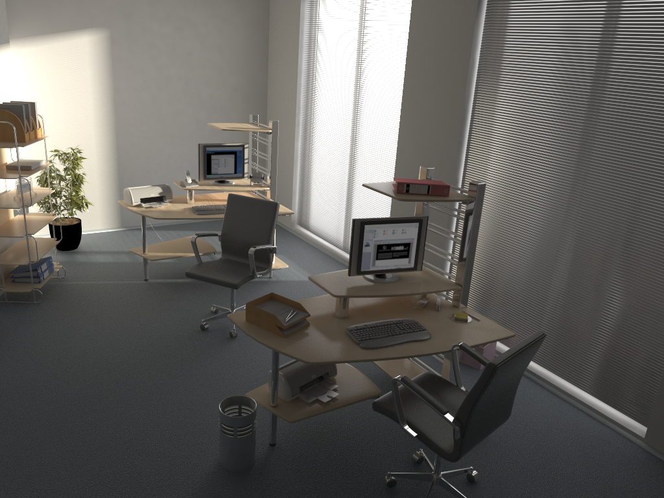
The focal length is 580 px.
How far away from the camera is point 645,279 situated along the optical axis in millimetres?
3628

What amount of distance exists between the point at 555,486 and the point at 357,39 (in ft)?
15.1

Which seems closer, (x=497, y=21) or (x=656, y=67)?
(x=656, y=67)

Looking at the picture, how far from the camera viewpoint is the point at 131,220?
7.15 meters

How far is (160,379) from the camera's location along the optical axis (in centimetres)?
407

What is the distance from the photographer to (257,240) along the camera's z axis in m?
4.81

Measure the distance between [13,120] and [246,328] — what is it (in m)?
2.95

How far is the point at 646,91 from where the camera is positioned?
3.48 meters

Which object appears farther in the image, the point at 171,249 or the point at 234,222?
the point at 171,249

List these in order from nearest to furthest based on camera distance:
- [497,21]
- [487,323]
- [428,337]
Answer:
[428,337]
[487,323]
[497,21]

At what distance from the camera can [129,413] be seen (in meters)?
3.68

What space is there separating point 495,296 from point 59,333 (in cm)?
353

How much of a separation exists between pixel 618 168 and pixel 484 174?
3.78 ft

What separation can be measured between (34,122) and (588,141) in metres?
4.48

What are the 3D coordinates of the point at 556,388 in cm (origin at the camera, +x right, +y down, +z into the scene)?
(165, 102, 423)

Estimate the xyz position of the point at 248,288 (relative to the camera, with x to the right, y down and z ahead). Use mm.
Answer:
(-826, 392, 5654)

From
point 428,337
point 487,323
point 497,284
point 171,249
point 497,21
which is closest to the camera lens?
point 428,337

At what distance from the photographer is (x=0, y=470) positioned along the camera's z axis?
3.13 meters

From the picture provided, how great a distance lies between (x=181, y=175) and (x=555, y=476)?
557cm

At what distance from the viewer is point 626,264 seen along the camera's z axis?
3719mm

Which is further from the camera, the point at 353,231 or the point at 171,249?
the point at 171,249

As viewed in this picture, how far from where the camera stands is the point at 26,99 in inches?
242

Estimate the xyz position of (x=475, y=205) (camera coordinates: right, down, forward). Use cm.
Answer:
(88, -26, 353)
